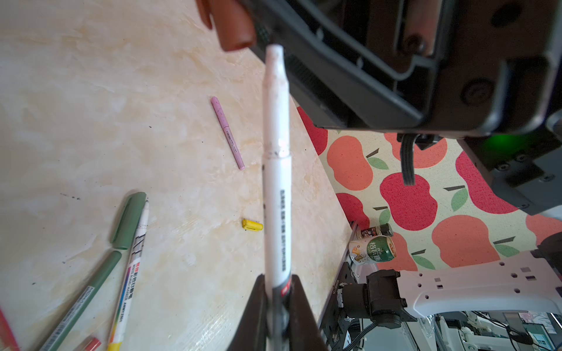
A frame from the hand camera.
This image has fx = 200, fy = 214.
Prompt: Which sits further from the lens, the white-barrelled pen near (277, 170) or the spot at (347, 223)?
A) the spot at (347, 223)
B) the white-barrelled pen near (277, 170)
Response: A) the spot at (347, 223)

Prompt: Find the depth of the brown pen cap near (234, 27).
A) 2.5 cm
B) 25.0 cm
C) 5.4 cm
D) 11.6 cm
Response: C) 5.4 cm

Prompt: Compare the depth of the spot at (46, 19) and the spot at (400, 94); which is closer to the camera?
A) the spot at (46, 19)
B) the spot at (400, 94)
Response: B) the spot at (400, 94)

Prompt: Under 9.2 cm from the camera, the spot at (70, 180)?
A) Yes
B) No
Response: B) No

Prompt: Which is the closer of the two, the spot at (183, 28) or the spot at (335, 37)?
A) the spot at (335, 37)
B) the spot at (183, 28)
Response: A) the spot at (335, 37)

Prompt: i need the depth for the spot at (296, 70)
A) 7.7 cm
B) 13.4 cm
Response: A) 7.7 cm

Prompt: What's the distance between the white-barrelled pen near (277, 170) and the brown pen cap near (234, 27)?
A) 4.0 cm
B) 6.0 cm
C) 2.7 cm
Response: A) 4.0 cm

